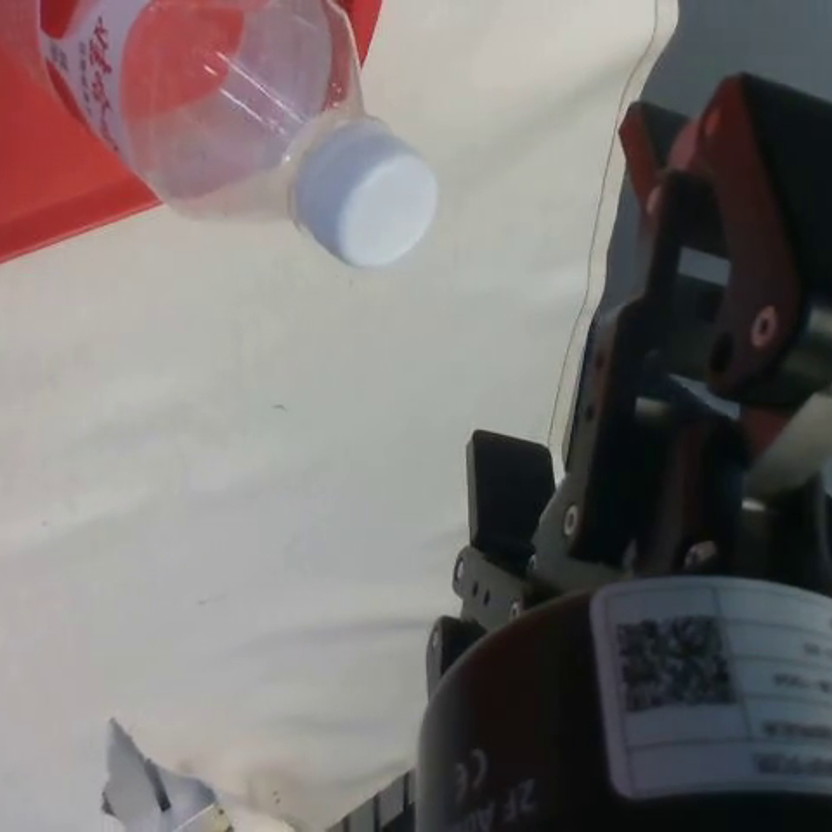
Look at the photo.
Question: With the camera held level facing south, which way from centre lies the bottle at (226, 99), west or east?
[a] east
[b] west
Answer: a

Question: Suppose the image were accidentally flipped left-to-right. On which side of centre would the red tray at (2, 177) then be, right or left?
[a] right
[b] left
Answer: a

